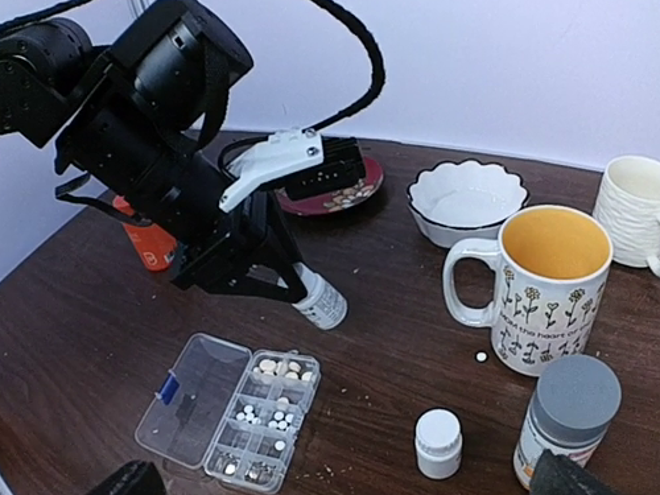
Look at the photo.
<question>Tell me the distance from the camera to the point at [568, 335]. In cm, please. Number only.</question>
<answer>29.8</answer>
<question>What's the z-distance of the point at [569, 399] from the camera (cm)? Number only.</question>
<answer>21.3</answer>
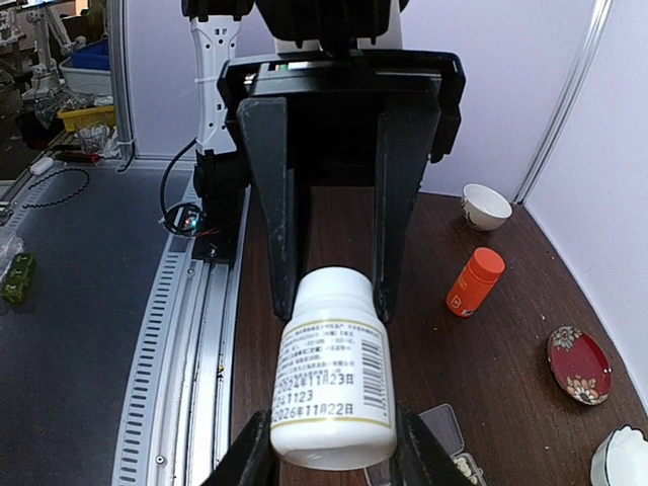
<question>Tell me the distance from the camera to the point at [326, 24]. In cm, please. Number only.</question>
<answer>8.3</answer>
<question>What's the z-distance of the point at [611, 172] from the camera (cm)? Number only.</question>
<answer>57.0</answer>
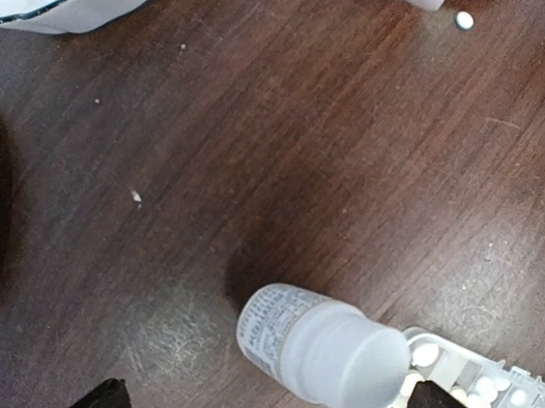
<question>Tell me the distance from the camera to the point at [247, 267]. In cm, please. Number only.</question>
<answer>14.4</answer>
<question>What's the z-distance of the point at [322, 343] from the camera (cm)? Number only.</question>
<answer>8.7</answer>
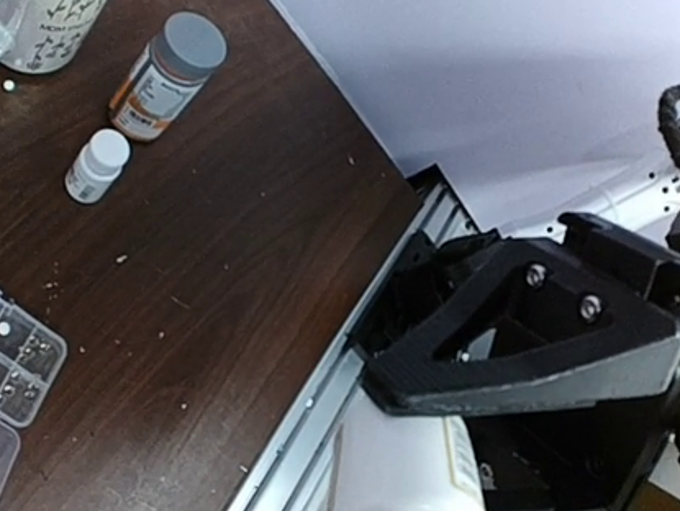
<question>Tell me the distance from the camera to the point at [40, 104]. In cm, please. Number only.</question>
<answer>38.4</answer>
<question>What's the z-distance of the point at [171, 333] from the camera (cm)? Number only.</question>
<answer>40.3</answer>
